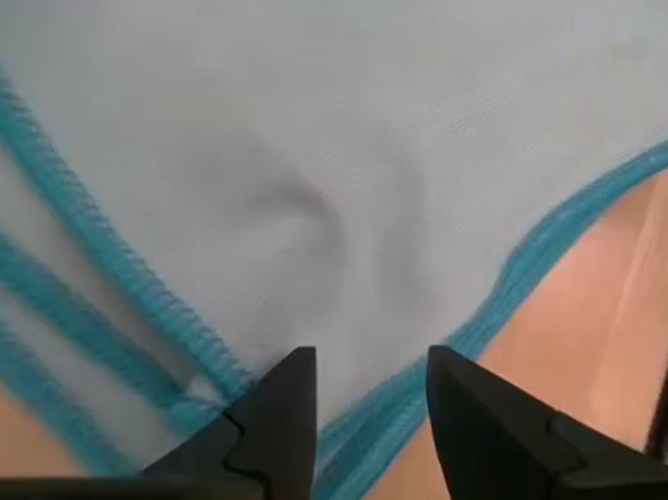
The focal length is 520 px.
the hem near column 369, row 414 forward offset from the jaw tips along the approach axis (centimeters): 1.3
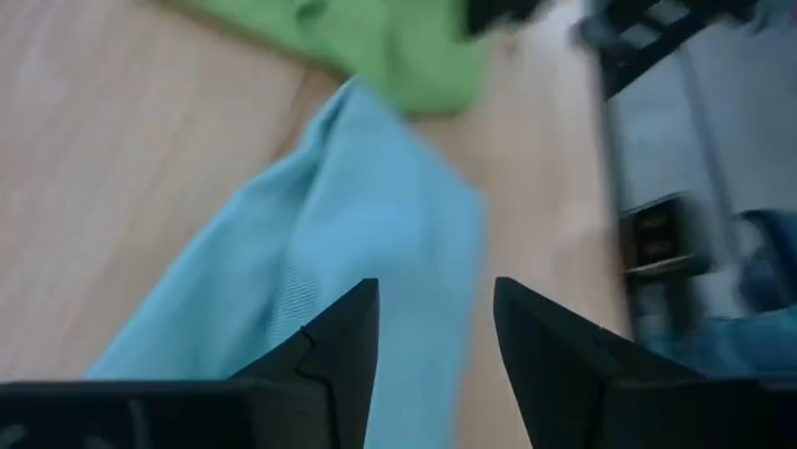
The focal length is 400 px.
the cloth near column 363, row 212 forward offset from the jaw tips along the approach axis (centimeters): 6.7
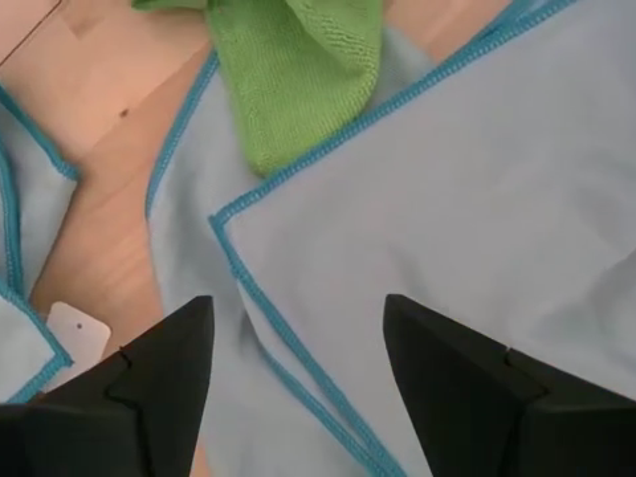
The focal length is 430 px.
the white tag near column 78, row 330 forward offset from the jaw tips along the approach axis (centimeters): 9.8
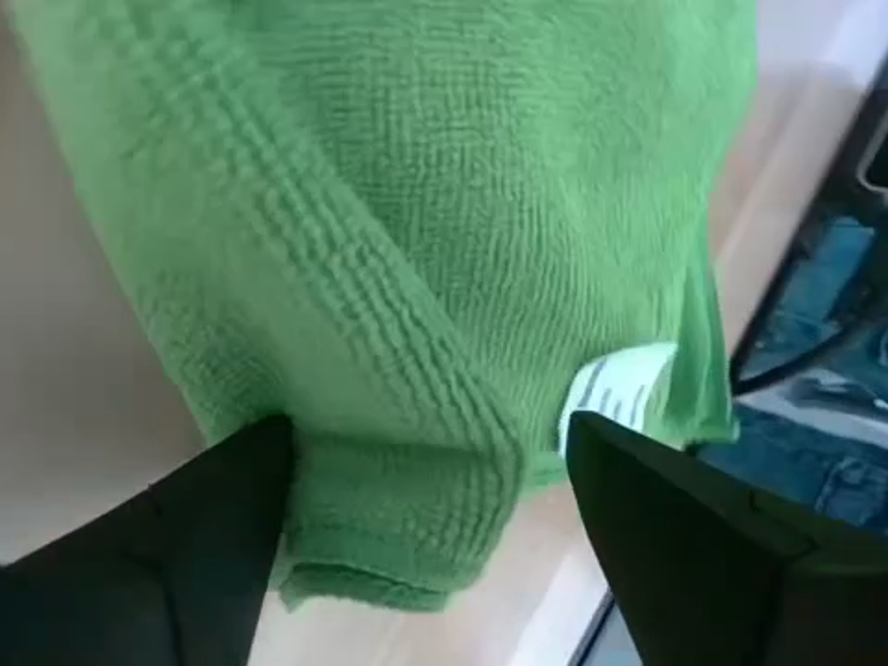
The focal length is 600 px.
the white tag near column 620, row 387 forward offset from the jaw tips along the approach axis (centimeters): 3.1
